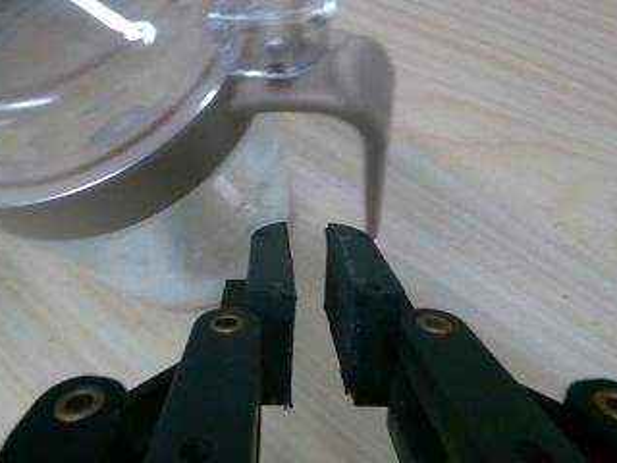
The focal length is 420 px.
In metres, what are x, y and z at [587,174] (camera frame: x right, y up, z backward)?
(0.102, 0.021, -0.163)

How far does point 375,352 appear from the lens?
3.09 inches

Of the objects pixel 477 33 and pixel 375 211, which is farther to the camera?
pixel 477 33

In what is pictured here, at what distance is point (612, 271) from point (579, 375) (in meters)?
0.04

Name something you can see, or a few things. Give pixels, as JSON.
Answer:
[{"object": "lid", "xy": [58, 99]}]

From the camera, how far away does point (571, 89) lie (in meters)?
0.18

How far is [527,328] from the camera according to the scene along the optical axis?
14.4 centimetres

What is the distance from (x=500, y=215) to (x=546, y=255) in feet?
0.07

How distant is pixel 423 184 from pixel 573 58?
8.7 cm

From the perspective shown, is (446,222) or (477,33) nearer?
(446,222)

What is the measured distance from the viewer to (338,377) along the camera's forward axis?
5.47 inches

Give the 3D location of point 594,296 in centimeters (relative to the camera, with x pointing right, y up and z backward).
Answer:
(9.4, -2.1, -14.7)

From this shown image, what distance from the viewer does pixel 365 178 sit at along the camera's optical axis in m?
0.16

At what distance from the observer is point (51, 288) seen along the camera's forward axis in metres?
0.15

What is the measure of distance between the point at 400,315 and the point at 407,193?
93 millimetres

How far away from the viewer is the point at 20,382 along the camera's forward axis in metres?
0.14

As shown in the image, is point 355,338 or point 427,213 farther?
point 427,213

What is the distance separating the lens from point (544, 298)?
14.7 centimetres
